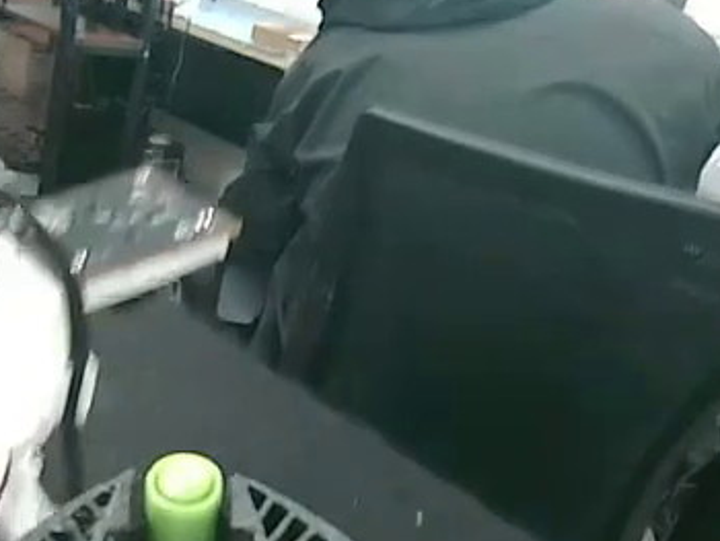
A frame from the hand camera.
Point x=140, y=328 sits 649mm from the camera.
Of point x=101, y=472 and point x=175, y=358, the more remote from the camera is point x=175, y=358.
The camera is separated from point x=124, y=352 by 611mm.
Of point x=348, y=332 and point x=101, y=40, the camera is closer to point x=348, y=332.
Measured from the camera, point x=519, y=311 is 748mm away.
